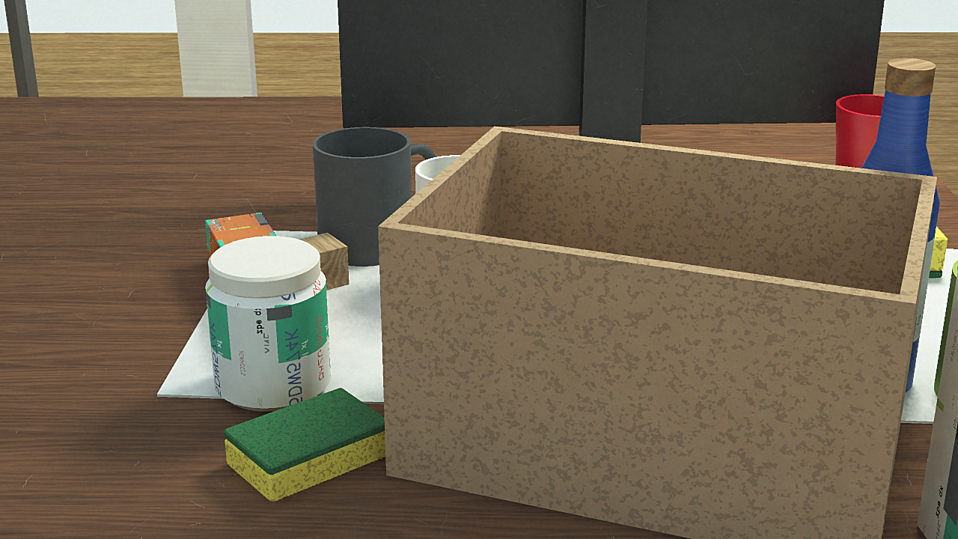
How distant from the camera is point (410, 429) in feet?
2.712

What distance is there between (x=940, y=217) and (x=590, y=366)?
620mm

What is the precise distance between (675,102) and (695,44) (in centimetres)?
5.8

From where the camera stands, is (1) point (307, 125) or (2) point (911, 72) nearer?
(2) point (911, 72)

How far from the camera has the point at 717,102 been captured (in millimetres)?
1264

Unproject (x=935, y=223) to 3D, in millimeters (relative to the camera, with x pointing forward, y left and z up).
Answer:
(900, -307, 31)

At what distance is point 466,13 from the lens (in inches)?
48.09

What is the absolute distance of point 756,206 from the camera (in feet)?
2.937

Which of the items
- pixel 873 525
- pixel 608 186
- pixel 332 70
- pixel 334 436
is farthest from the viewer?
pixel 332 70

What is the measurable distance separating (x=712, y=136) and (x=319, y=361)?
27.20 inches

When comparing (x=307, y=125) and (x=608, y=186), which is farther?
(x=307, y=125)

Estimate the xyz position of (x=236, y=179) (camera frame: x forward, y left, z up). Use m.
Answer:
(1.347, 0.244, 0.091)

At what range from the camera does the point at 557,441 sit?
792 mm

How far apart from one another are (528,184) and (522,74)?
1.058 feet

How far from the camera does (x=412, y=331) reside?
31.42 inches

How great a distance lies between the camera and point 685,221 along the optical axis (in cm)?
91.7

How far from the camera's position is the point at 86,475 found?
33.48 inches
